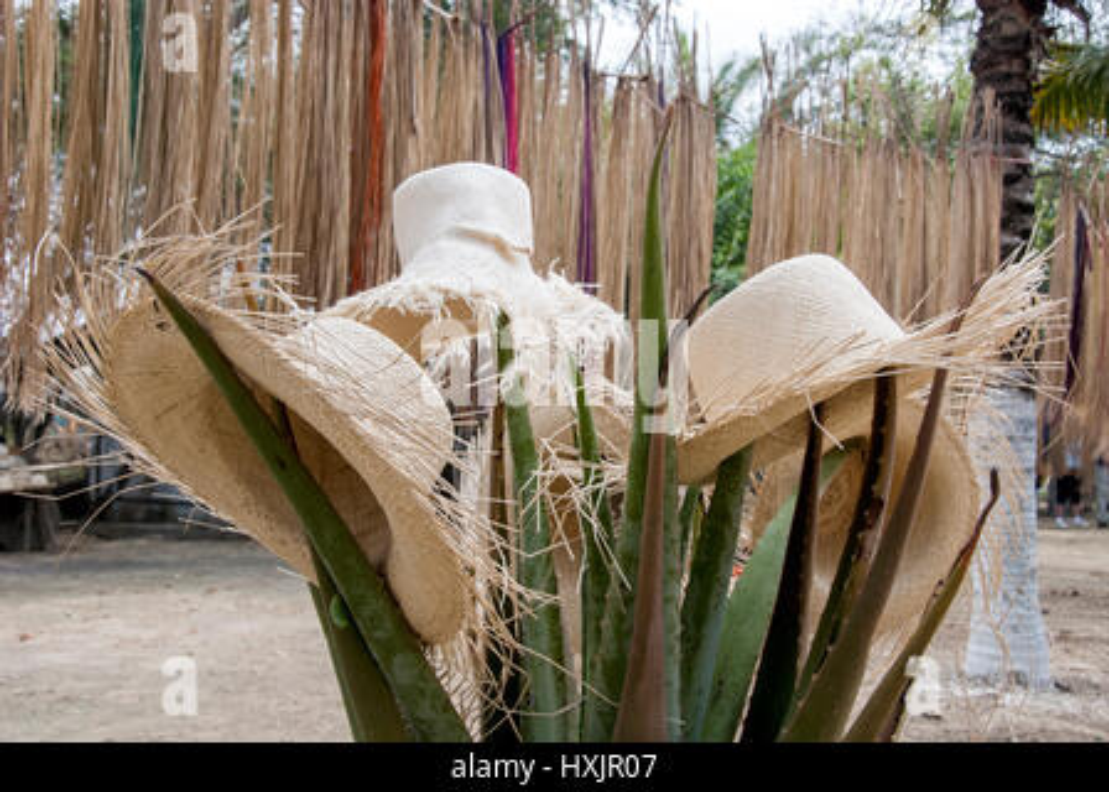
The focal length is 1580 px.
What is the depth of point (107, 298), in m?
1.319
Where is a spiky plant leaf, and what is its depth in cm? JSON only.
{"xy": [634, 478], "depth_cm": 128.5}
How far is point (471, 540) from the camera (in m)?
1.303
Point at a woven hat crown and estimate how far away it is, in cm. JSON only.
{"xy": [783, 330], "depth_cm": 141.7}
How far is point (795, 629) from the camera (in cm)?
138.9
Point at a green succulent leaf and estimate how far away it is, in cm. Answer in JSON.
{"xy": [332, 548], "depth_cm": 129.4}
